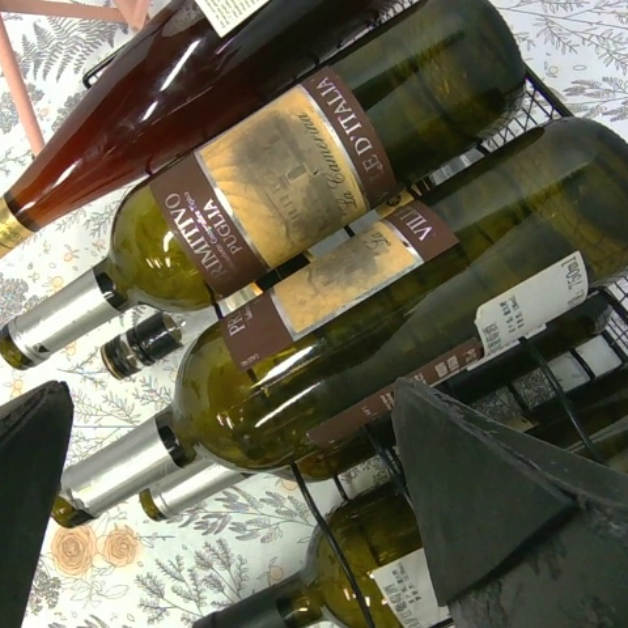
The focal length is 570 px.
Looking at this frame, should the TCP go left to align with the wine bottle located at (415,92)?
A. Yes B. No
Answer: B.
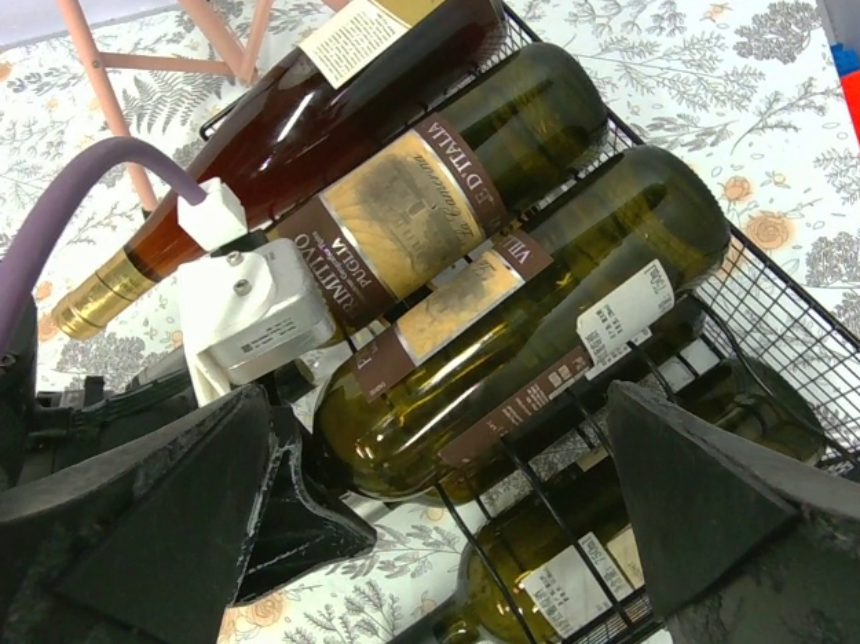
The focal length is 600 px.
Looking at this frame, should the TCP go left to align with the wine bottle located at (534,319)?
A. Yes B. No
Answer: B.
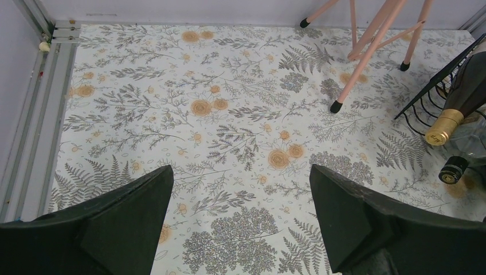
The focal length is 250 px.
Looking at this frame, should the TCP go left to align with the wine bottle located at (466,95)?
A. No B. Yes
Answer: A.
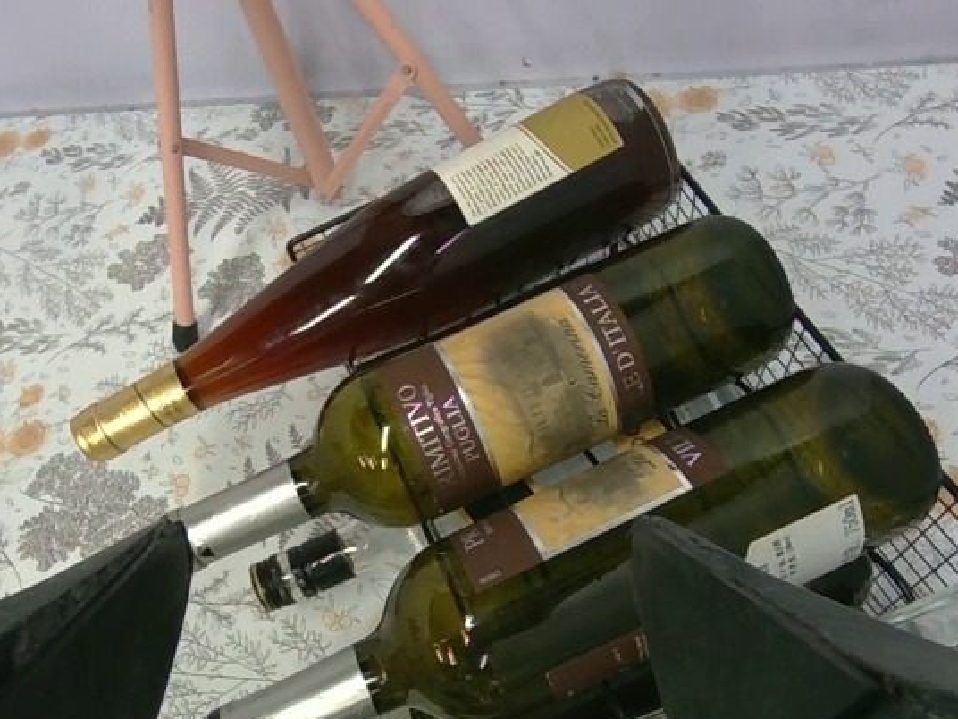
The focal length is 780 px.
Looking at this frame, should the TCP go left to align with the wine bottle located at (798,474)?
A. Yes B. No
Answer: B.
